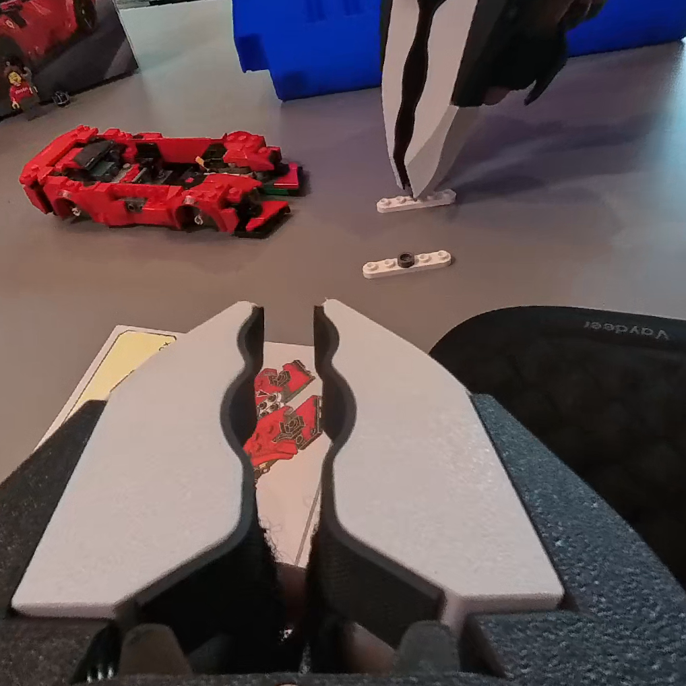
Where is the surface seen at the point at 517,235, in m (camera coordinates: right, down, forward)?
(0.078, -0.049, 0.261)

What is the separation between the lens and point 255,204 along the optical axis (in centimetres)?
28.9

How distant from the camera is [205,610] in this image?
69 millimetres

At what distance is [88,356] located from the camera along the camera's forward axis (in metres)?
0.244

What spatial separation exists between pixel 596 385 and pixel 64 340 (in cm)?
22.9

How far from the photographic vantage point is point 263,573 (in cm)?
16.4

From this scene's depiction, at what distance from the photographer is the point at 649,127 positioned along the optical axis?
304 mm

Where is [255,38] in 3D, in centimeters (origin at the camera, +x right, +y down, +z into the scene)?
(-6.1, -20.3, 35.9)

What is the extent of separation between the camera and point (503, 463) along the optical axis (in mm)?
84

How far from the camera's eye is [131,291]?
272mm

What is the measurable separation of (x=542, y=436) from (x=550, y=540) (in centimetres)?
10.1

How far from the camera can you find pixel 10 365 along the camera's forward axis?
246 millimetres

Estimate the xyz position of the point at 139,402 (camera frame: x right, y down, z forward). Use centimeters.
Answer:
(-3.6, 1.1, 9.2)

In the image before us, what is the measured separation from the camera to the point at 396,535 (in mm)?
72
